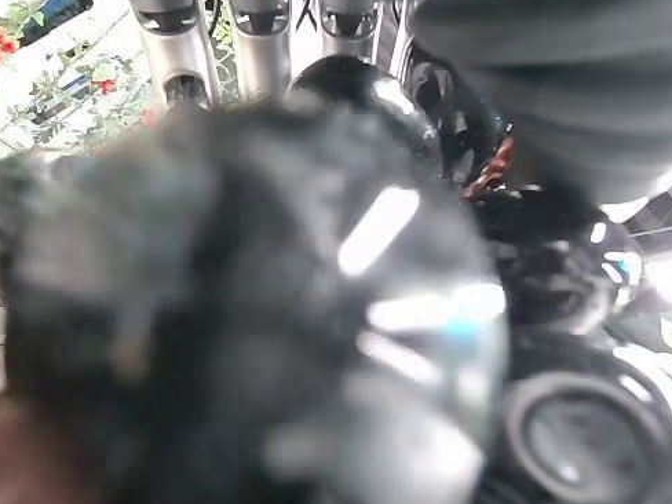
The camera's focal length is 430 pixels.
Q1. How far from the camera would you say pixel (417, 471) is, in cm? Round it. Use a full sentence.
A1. Measured from the camera, pixel (417, 471) is 8 cm away.

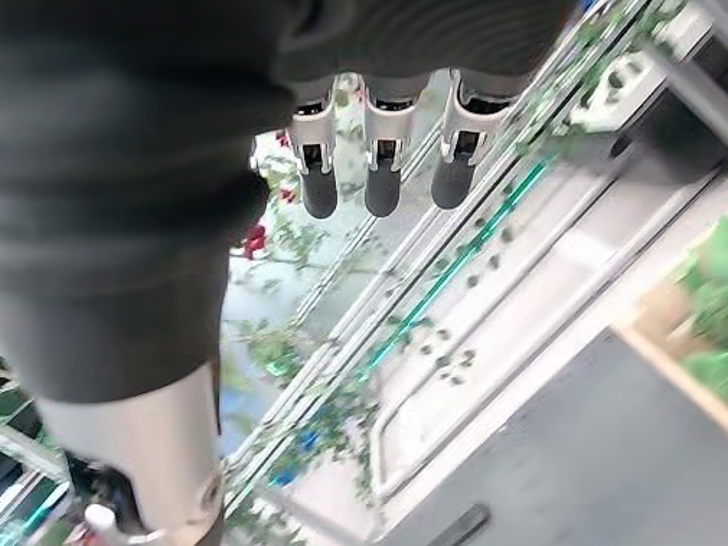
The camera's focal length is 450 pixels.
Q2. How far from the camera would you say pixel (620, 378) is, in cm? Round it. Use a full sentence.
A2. Measured from the camera, pixel (620, 378) is 63 cm away.

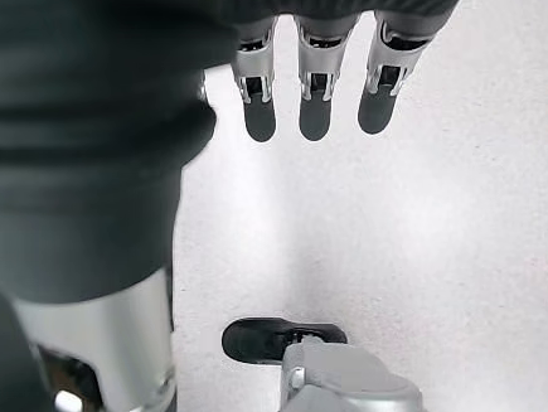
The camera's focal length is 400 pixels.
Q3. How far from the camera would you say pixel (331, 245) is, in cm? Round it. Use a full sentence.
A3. Measured from the camera, pixel (331, 245) is 60 cm away.

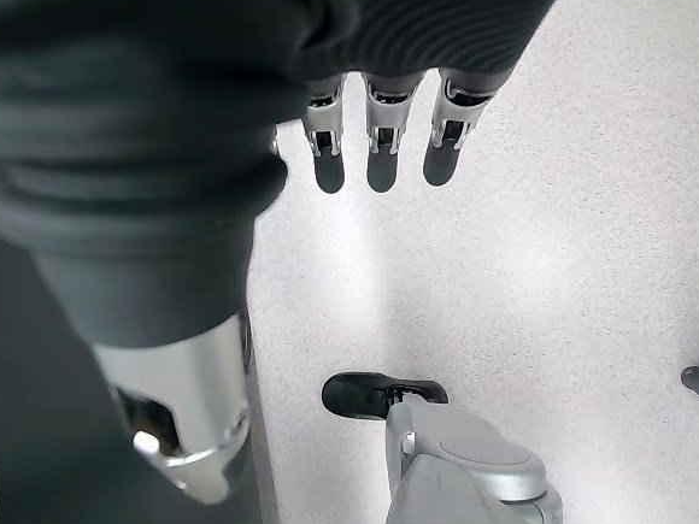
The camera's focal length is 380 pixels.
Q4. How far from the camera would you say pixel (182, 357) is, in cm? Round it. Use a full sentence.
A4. Measured from the camera, pixel (182, 357) is 7 cm away.

